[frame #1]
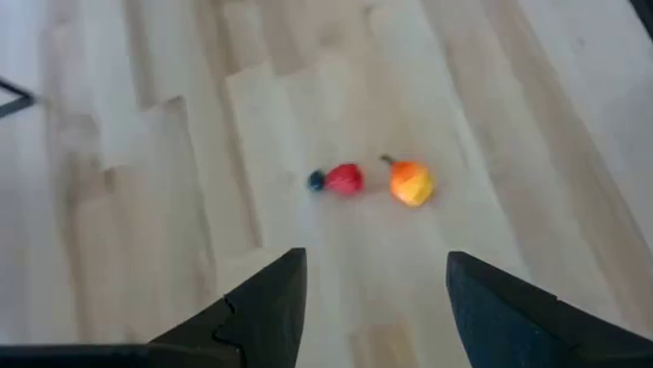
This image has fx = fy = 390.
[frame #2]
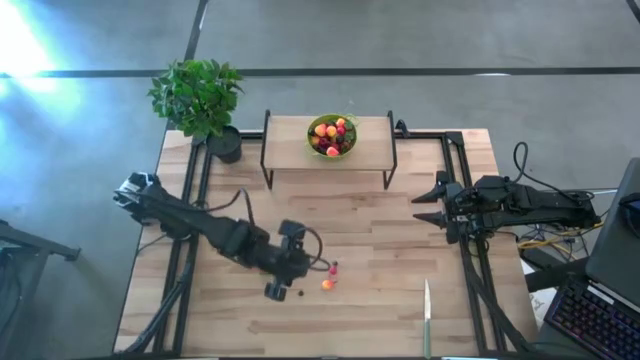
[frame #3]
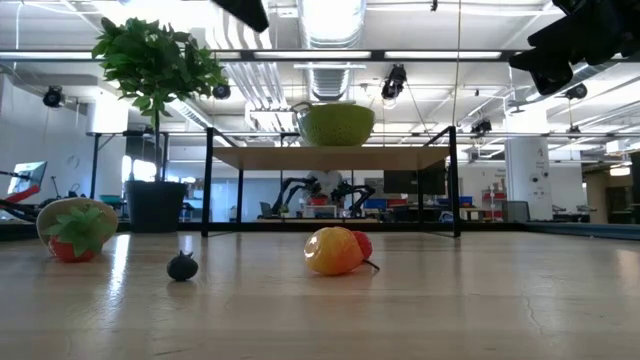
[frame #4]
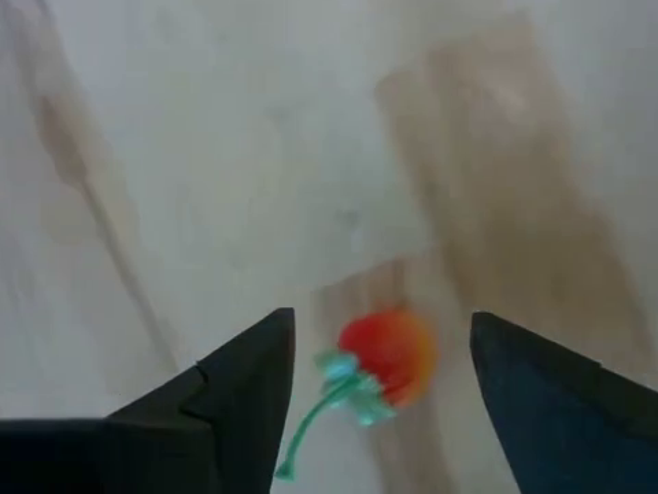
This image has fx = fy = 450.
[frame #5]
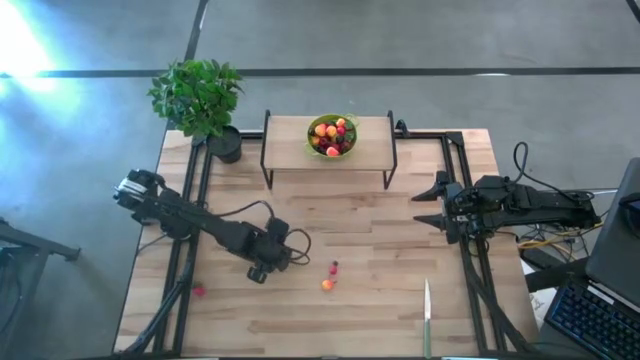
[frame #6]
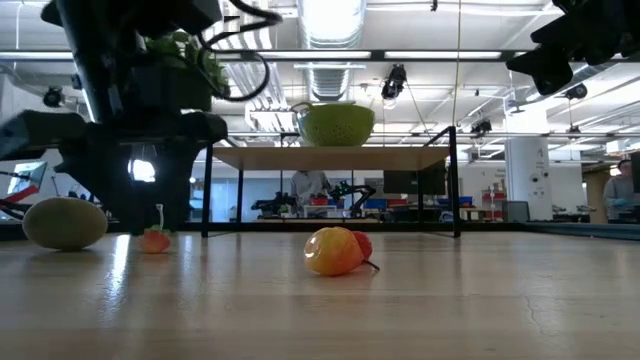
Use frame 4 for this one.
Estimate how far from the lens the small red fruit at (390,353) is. 12.0 cm
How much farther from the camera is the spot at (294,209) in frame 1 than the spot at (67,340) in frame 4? 13.7 cm
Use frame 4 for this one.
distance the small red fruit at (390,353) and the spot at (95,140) 11.5 cm
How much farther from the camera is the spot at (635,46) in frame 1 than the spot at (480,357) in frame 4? 16.3 cm
